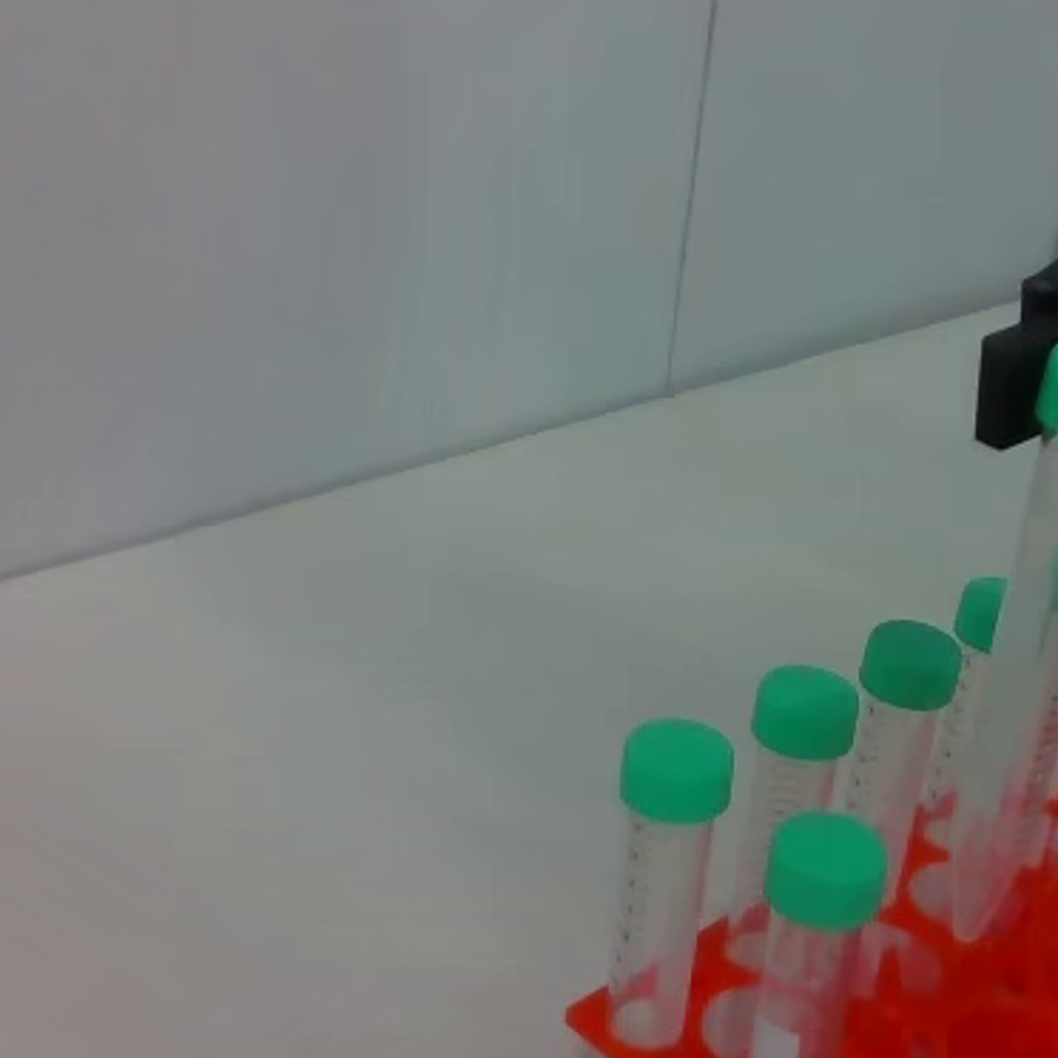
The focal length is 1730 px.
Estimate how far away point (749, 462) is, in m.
0.767
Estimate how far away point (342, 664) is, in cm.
56.3
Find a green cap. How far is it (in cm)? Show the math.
Location: (823, 883)
Opposite edges: (818, 929), (835, 813)
Span in the image = √((835 − 818)² + (929 − 813)²) = 117 px
Physical span ≈ 2.1 cm
Distance = focal length × physical span ÷ span in the image = 1730 × 2.1 ÷ 117 = 31.1 cm
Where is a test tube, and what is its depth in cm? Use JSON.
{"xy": [678, 763], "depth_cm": 32.0}
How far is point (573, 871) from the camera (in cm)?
48.4
